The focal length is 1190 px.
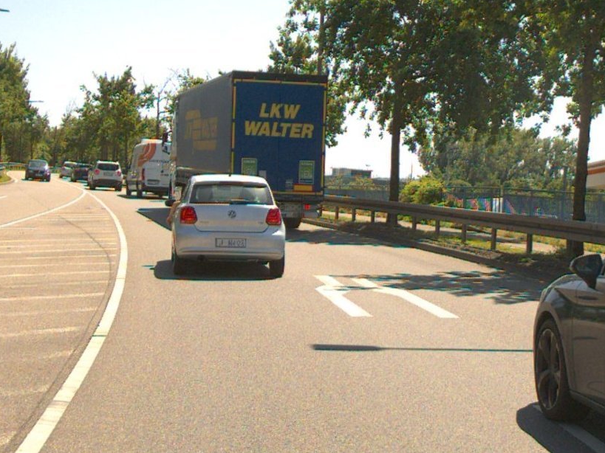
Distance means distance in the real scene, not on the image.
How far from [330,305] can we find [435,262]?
322 inches

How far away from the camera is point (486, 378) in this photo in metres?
9.31

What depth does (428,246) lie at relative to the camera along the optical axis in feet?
83.6

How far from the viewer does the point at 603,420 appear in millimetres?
7341

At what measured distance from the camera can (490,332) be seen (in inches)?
472

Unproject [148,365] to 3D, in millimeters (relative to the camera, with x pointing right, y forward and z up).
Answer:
(-1209, 9438, -1043)

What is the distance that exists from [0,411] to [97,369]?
174 centimetres

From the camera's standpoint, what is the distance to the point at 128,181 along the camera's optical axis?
70.6 m

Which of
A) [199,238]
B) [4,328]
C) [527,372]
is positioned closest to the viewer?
[527,372]

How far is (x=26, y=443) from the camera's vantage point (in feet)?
21.8

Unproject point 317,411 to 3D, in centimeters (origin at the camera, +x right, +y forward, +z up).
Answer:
(9, 775, -114)

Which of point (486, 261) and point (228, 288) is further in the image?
point (486, 261)

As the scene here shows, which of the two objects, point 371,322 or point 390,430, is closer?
point 390,430

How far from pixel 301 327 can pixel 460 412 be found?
4.35m

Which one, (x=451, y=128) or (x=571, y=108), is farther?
(x=451, y=128)

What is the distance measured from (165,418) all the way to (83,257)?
13.5 m

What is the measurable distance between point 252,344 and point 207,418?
3270mm

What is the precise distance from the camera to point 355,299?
14.8m

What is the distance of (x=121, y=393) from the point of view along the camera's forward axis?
8.28 meters

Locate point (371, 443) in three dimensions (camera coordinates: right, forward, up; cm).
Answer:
(40, 690, -119)

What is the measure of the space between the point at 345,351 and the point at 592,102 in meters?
11.6

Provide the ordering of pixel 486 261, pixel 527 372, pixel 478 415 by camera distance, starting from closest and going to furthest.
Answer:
pixel 478 415, pixel 527 372, pixel 486 261

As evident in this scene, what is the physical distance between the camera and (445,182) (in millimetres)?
38218
